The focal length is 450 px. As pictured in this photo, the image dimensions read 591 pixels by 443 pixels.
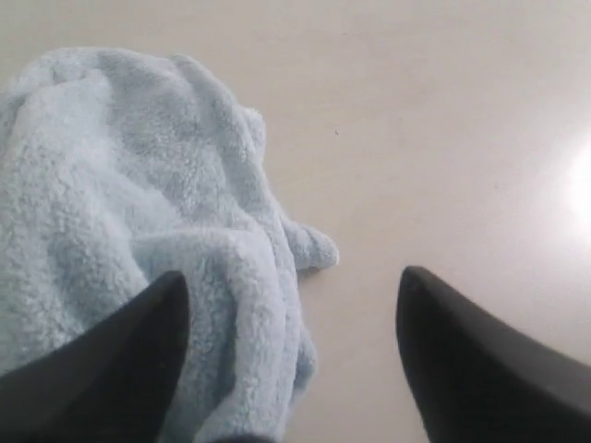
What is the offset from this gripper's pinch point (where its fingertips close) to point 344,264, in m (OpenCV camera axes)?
(0.035, 0.014, 0.207)

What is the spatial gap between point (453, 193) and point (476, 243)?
4.9 cm

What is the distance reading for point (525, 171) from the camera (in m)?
0.44

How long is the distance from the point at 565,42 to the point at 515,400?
687 millimetres

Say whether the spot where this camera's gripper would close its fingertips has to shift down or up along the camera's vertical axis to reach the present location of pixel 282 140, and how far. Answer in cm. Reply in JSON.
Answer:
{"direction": "up", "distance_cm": 8.2}

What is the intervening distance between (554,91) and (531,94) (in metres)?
0.04

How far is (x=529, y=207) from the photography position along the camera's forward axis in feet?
1.36

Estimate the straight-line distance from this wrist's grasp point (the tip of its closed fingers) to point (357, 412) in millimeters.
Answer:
184

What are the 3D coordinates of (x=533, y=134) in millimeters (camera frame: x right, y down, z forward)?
(250, -70, 479)

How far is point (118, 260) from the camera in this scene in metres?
0.22

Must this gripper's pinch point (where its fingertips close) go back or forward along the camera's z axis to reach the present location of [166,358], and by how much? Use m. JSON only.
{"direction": "back", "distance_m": 0.020}

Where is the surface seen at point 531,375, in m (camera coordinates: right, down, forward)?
(0.036, 0.026, 0.069)

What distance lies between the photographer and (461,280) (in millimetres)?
348

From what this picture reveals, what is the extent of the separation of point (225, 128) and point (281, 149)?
0.06 metres

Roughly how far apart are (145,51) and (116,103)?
9.1 cm

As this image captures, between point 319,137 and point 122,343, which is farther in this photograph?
point 319,137

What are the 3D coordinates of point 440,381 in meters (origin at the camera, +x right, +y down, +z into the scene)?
(0.030, 0.037, 0.095)

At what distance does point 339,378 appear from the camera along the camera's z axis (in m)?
0.28

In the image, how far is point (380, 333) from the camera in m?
0.30

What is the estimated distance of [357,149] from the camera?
0.39m

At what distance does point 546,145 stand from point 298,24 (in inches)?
11.24

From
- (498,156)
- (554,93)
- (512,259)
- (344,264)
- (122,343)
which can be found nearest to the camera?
(122,343)

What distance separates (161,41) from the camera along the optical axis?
0.40 meters

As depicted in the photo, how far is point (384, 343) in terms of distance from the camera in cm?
30.2

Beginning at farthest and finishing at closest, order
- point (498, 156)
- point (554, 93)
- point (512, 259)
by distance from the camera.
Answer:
point (554, 93) → point (498, 156) → point (512, 259)

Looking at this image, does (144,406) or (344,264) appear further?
(344,264)

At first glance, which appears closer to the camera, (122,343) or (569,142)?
(122,343)
